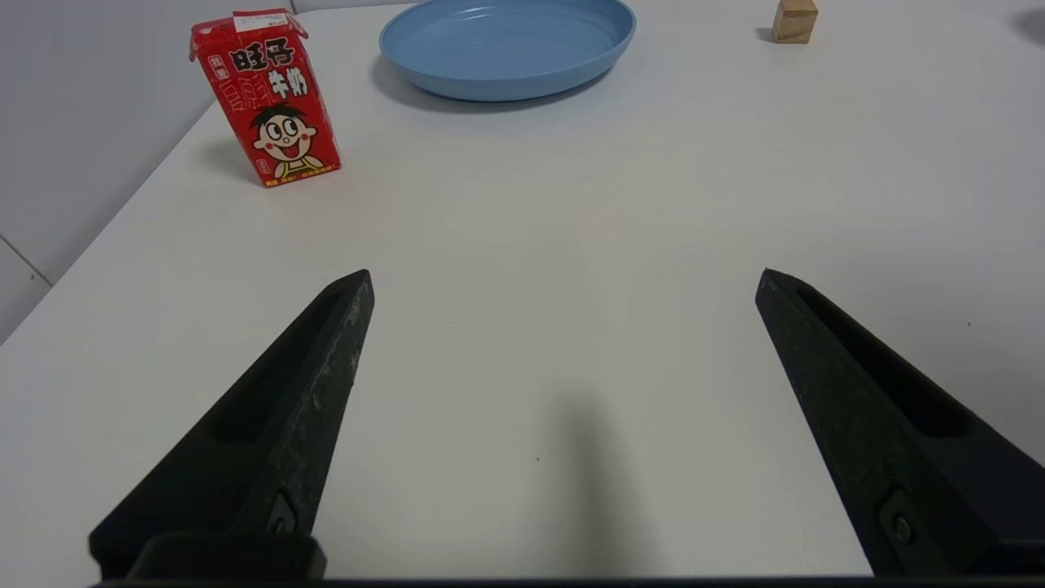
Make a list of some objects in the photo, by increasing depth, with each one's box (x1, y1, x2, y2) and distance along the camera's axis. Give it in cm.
red milk carton: [190, 9, 340, 187], 27.3 cm
blue plate: [380, 0, 636, 101], 43.8 cm

